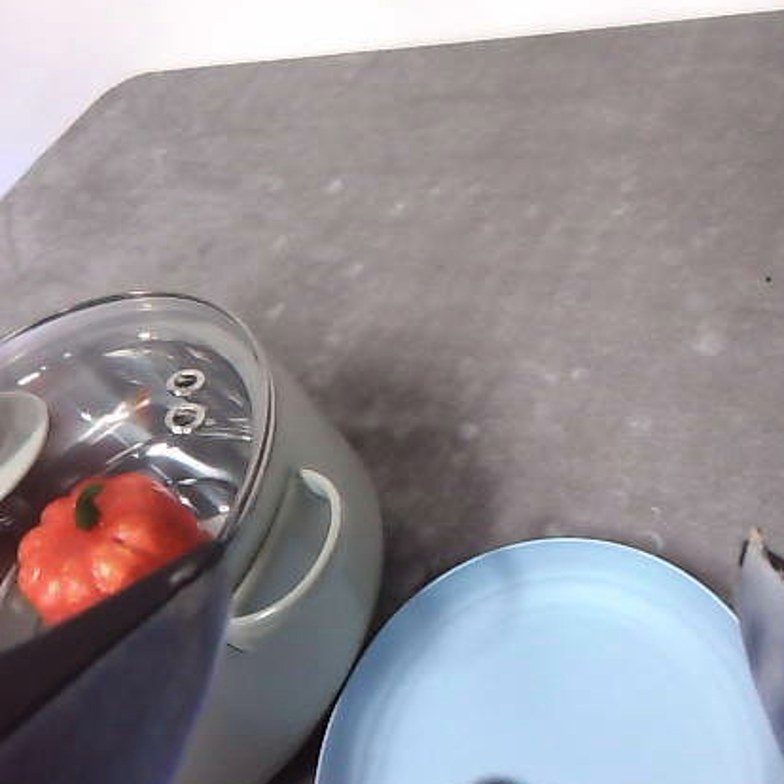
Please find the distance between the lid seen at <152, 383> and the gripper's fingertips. 14.5 inches
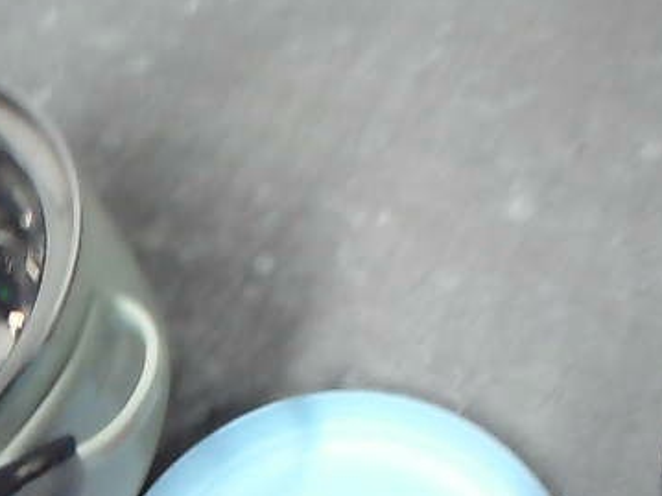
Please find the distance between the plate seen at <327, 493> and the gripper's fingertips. 9.9 inches
